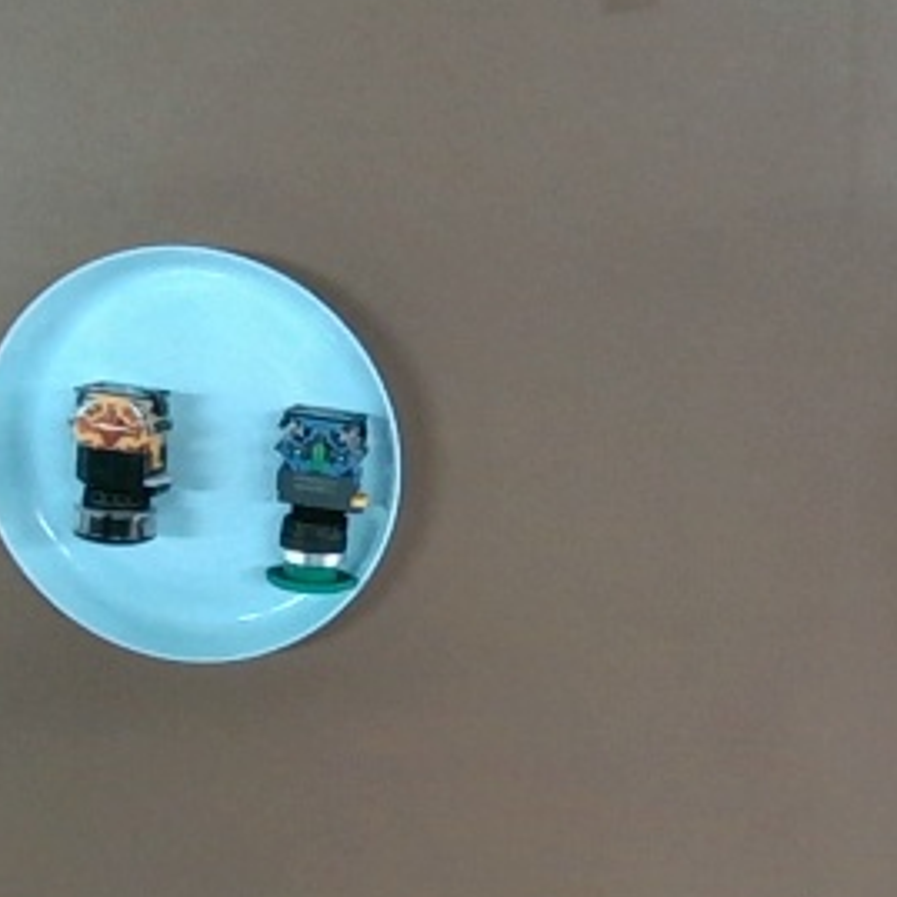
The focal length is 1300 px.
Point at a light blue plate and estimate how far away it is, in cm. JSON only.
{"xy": [198, 321], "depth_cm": 56.0}
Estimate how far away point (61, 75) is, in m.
0.536
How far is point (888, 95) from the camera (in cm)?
53.5
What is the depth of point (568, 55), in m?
0.533
